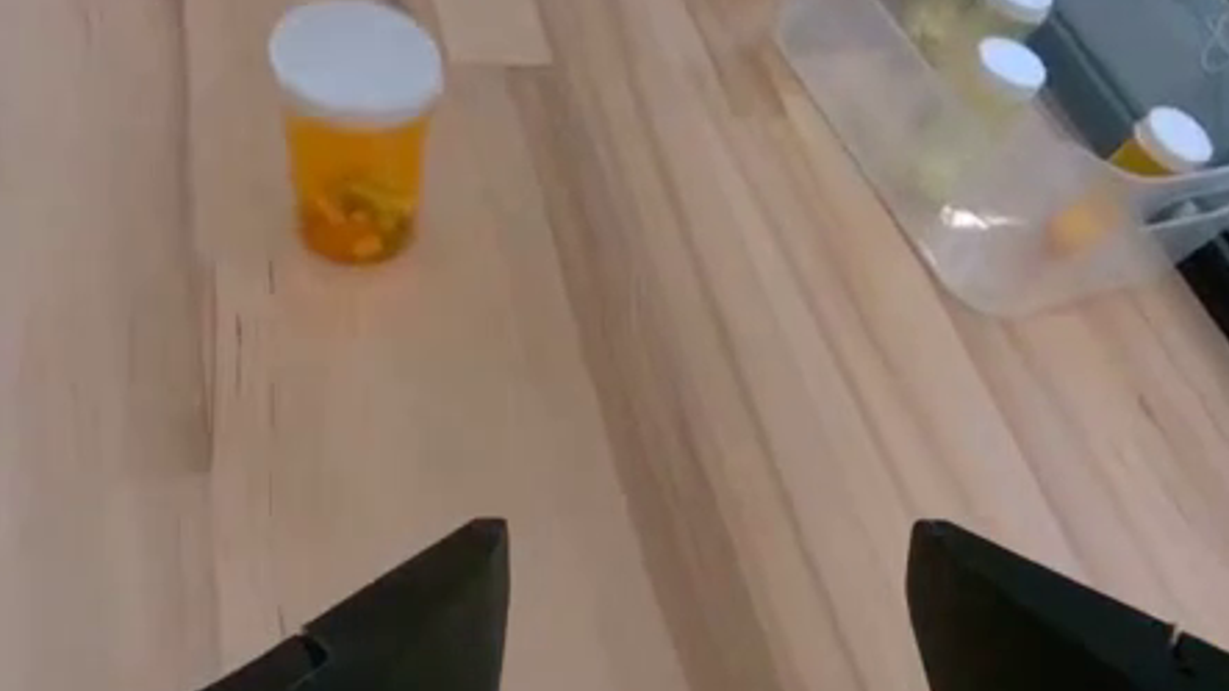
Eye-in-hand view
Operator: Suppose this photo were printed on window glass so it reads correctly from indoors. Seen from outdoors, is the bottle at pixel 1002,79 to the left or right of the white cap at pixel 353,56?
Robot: Left.
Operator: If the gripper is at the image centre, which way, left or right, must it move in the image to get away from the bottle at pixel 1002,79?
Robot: Left.
